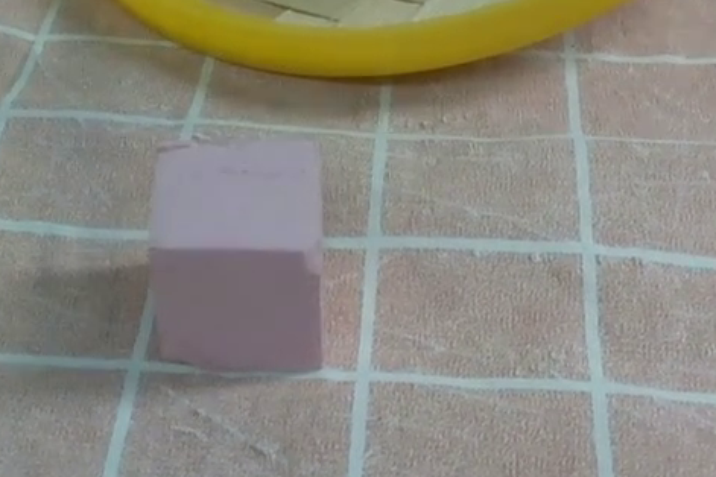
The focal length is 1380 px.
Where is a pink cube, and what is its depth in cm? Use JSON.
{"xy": [240, 195], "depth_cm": 27.8}
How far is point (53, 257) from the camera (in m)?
0.318
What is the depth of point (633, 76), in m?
0.359
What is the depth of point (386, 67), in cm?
34.8
